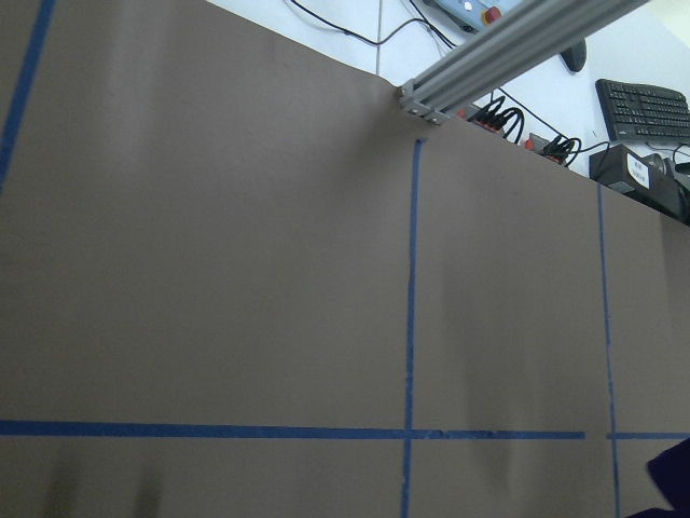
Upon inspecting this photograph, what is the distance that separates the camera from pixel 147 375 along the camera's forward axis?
39.4 cm

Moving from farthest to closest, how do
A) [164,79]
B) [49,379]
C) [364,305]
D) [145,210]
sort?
[364,305] → [164,79] → [145,210] → [49,379]

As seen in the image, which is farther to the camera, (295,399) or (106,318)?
(295,399)

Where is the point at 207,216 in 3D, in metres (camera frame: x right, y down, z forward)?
(-0.123, -0.041, 0.447)

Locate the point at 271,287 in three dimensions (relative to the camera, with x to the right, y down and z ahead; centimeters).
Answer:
(-6.9, 2.4, 46.8)

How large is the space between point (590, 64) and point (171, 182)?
40.82 inches

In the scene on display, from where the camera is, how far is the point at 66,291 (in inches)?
14.71

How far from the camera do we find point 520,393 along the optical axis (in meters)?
0.634

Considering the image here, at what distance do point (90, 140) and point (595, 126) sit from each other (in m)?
1.013

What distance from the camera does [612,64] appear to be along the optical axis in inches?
46.12

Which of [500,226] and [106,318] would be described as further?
[500,226]

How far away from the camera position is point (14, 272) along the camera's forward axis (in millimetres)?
358

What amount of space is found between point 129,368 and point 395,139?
0.381 meters

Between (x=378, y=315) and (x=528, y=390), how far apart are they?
0.253 metres

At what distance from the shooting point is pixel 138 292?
402mm

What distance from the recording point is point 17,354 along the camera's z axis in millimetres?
349

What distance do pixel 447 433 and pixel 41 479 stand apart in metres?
0.387

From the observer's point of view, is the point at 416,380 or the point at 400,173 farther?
the point at 400,173

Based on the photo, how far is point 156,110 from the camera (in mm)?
439

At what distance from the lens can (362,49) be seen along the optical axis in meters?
0.734

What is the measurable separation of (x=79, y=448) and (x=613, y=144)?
3.791 feet

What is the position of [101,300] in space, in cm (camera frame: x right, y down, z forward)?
(-18.8, 3.0, 38.6)

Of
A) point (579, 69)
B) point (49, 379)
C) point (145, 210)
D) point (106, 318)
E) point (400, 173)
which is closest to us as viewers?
point (49, 379)
